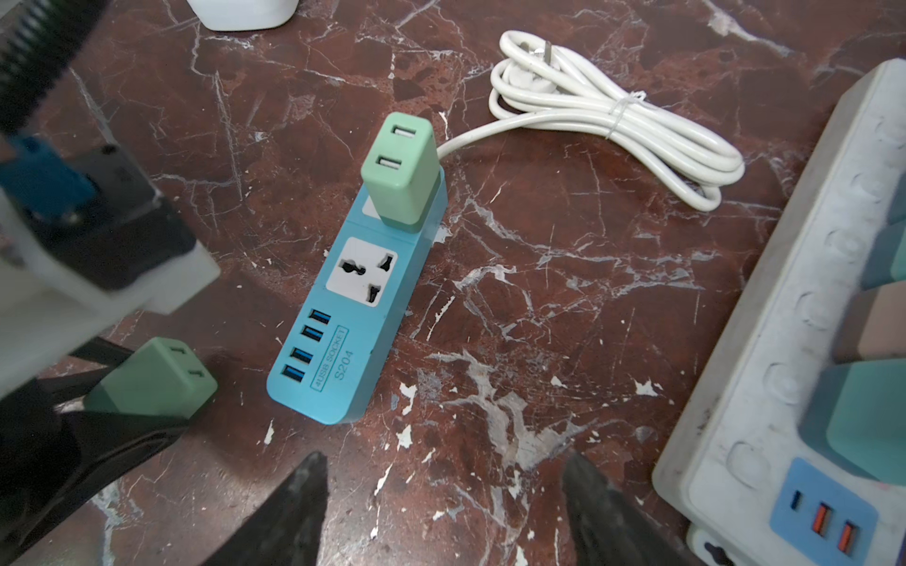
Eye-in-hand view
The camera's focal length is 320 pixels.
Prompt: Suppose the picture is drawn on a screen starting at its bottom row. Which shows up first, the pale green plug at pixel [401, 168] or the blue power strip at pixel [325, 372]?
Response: The blue power strip.

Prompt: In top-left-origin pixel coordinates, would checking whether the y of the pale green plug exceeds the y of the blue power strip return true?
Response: No.

